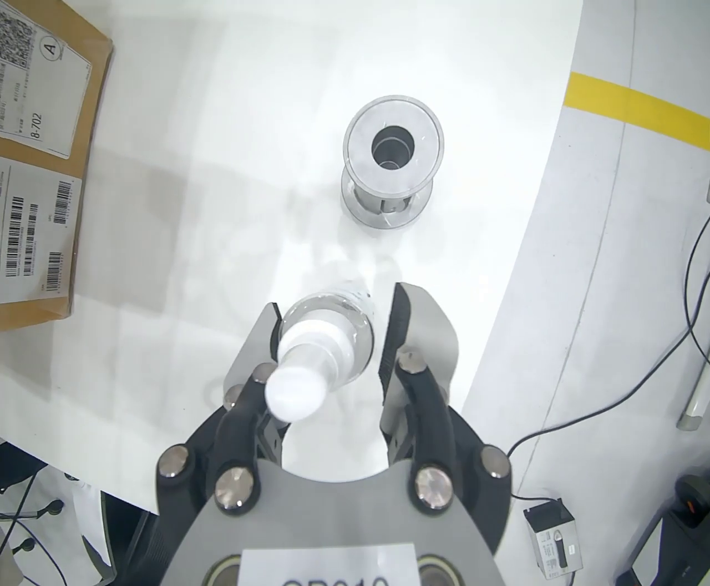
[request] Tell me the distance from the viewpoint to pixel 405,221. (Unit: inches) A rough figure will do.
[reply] Roughly 7 inches.
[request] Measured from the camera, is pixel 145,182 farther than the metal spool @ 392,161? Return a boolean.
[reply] true
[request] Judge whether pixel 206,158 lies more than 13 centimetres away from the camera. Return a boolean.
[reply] true
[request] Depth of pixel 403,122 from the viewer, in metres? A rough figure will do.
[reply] It's about 0.11 metres away.
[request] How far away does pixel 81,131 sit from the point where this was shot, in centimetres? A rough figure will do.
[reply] Approximately 19 centimetres.
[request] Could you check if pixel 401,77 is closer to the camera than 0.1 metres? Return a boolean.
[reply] false
